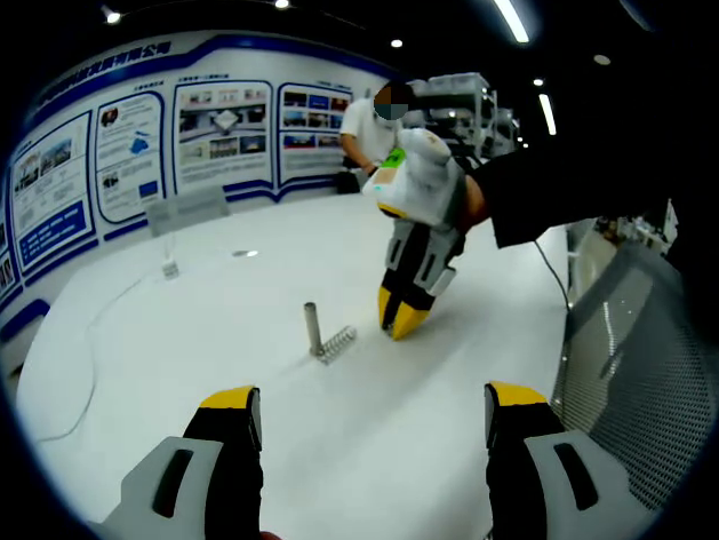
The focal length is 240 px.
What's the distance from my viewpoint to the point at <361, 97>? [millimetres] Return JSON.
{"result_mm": 2483}
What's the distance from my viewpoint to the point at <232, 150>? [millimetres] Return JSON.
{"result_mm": 1781}
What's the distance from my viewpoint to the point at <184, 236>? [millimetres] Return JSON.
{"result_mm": 710}
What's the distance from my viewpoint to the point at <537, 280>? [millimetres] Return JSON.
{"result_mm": 379}
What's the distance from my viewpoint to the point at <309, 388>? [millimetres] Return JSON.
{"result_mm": 196}
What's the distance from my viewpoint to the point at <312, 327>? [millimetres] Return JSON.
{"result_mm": 222}
